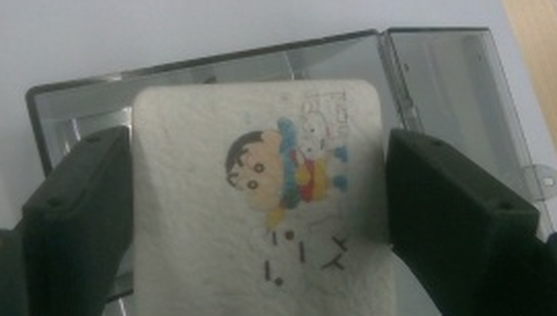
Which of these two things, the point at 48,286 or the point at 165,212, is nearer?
the point at 48,286

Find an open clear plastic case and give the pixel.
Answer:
[442,68]

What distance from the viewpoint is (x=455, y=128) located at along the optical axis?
250 mm

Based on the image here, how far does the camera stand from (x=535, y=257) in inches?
2.80

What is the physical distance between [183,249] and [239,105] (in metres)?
0.030

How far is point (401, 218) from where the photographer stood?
0.293 feet

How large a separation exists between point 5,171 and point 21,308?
0.109 m

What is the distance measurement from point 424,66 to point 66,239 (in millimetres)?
216

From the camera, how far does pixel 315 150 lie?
8.9 cm

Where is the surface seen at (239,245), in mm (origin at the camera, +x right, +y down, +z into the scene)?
(-8, 17, 86)

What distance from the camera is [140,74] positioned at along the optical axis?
0.119 meters

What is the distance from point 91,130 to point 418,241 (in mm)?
118

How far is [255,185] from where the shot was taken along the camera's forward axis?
0.286ft

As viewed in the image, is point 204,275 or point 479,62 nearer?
point 204,275

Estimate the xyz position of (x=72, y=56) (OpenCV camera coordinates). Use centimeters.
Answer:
(-7.6, -3.7, 15.4)

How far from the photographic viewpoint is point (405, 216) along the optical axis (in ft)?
0.290

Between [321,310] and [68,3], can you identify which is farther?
[68,3]

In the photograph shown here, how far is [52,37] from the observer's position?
0.151m
